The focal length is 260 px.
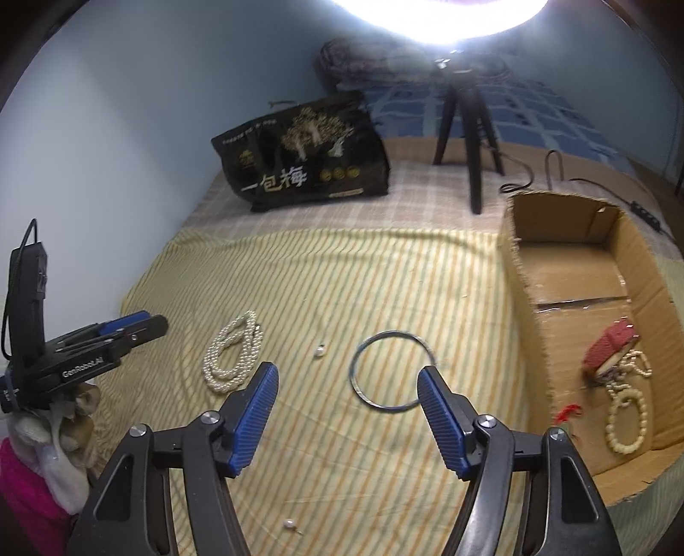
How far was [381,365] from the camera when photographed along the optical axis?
0.697ft

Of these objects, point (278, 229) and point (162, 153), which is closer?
point (278, 229)

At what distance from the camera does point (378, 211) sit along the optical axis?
12.66 inches

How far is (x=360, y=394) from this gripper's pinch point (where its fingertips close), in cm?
8.5

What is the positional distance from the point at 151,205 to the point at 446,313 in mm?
545

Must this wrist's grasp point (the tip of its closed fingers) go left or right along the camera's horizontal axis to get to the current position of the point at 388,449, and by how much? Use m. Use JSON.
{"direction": "right", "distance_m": 0.032}

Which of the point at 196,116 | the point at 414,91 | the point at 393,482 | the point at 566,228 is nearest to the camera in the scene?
the point at 393,482

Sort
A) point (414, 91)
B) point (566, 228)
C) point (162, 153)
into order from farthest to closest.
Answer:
point (414, 91) → point (162, 153) → point (566, 228)

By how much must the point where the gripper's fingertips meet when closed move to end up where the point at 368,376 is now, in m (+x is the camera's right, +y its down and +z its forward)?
(0.019, 0.028, 0.081)

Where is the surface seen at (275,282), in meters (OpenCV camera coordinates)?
(-0.078, -0.017, 0.295)

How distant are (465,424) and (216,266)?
1.188 feet

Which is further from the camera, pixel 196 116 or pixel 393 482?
pixel 196 116

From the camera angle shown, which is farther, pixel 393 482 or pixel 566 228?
pixel 566 228

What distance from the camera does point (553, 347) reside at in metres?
0.168

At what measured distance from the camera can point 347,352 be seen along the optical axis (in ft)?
0.749

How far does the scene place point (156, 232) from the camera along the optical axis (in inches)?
16.74

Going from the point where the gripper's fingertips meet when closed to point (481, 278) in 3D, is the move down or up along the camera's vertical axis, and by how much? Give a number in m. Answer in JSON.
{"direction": "up", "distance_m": 0.055}

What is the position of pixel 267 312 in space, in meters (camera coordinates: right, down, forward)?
(-0.083, 0.016, 0.278)

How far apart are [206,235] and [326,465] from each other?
39.5 cm

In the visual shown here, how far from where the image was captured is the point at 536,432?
127mm

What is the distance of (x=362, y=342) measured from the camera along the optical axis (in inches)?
9.02

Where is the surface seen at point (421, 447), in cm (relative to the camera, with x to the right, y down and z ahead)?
(5.8, 11.2, 16.8)

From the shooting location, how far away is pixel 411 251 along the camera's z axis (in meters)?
0.268

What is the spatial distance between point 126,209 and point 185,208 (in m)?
0.147

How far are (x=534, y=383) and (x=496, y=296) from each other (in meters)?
0.095

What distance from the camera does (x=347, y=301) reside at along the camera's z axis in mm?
257

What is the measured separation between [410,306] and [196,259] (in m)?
0.330
